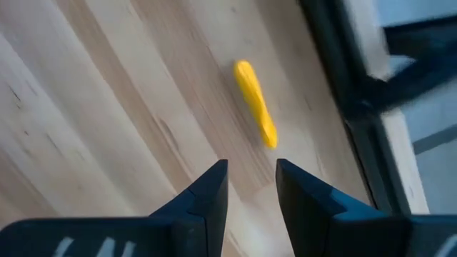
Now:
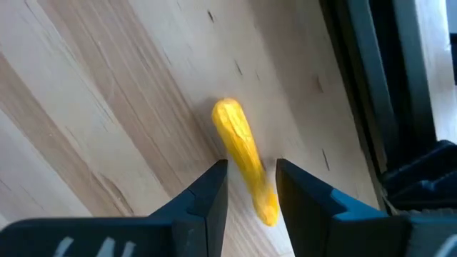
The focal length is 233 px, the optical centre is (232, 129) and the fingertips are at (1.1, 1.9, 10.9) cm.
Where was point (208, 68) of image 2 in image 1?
[230, 41]
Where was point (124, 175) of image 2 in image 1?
[173, 118]
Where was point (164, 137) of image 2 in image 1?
[201, 88]
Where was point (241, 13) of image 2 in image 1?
[251, 7]
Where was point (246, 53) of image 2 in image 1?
[254, 30]
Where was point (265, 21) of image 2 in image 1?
[265, 11]
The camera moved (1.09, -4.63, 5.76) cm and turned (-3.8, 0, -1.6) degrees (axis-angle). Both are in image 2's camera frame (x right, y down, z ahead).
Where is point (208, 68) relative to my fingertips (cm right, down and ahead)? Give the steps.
Same point in image 1: (230, 41)
Lens distortion: small
Without the rotation = (230, 41) rotated by (3.8, 0, 1.6) degrees = (233, 23)
Shift in y = 23 - 68 = -45 px
Pixels from centre = 23 - 129 = -106 px
Depth = (focal length * move down - pixels from centre * move ahead) / shift = (233 * (-4.63) - (-106) * 5.76) / (-45) = (-1078.79 - (-610.56)) / (-45) = -468.23 / (-45) = 10.4 cm
Right of the camera = (x - centre x) * depth / focal length = (208 - 232) * 10.4 / 233 = -1.1 cm
Down from the camera = (y - centre y) * depth / focal length = (68 - 129) * 10.4 / 233 = -2.7 cm
Offset = (right, down, depth) - fingertips = (-1.1, -2.7, 10.4) - (1.1, 1.9, 10.9) = (-2.2, -4.6, -0.5) cm
If I closed now, would that point be between the fingertips? no
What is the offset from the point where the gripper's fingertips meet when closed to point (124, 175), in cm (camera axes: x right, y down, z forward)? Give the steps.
Same point in image 1: (173, 118)
Lens distortion: small
Without the rotation = (173, 118) rotated by (3.8, 0, 1.6) degrees = (173, 101)
Shift in y = 101 - 175 = -74 px
Pixels from centre = 101 - 129 = -28 px
Depth = (focal length * move down - pixels from centre * move ahead) / shift = (233 * (-4.63) - (-28) * 5.76) / (-74) = (-1078.79 - (-161.28)) / (-74) = -917.51 / (-74) = 12.4 cm
Right of the camera = (x - centre x) * depth / focal length = (124 - 232) * 12.4 / 233 = -5.7 cm
Down from the camera = (y - centre y) * depth / focal length = (175 - 129) * 12.4 / 233 = 2.4 cm
Offset = (right, down, depth) - fingertips = (-5.7, 2.4, 12.4) - (1.1, 1.9, 10.9) = (-6.8, 0.5, 1.5) cm
If I closed now, would that point be between the fingertips? no
